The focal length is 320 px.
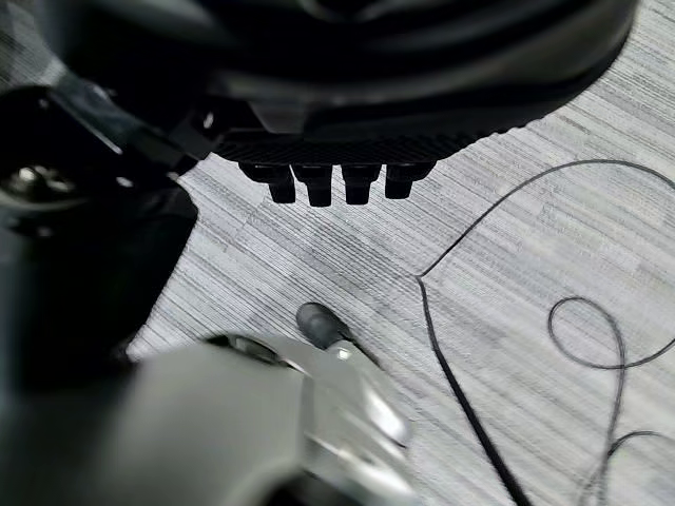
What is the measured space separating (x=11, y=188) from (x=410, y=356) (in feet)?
1.984

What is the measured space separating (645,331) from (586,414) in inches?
7.58

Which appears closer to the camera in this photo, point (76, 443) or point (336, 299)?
point (76, 443)

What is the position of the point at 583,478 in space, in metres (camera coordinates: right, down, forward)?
(0.442, 0.387, 0.564)

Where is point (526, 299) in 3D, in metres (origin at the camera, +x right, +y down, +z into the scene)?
(0.361, 0.071, 0.608)

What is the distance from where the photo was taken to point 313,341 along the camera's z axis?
58.7cm

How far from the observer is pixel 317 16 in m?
0.043

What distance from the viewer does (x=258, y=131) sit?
62mm

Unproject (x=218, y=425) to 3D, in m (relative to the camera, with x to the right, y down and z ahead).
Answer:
(-0.037, 0.050, 0.098)

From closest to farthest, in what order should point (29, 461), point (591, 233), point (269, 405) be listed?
point (29, 461)
point (269, 405)
point (591, 233)

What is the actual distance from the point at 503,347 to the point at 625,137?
50.3 centimetres

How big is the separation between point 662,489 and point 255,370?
83.2 centimetres

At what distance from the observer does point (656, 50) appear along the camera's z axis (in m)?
0.683

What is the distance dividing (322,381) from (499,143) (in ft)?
2.232

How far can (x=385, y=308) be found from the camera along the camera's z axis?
615mm

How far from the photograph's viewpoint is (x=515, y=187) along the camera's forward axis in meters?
0.643

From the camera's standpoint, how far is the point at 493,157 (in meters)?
0.657

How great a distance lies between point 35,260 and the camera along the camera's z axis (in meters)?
0.070

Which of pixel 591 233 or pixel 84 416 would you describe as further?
pixel 591 233

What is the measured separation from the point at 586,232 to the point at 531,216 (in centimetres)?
10.8

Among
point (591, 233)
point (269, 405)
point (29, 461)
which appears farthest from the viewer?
point (591, 233)

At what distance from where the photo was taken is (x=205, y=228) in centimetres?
66.2

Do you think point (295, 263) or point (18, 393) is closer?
point (18, 393)
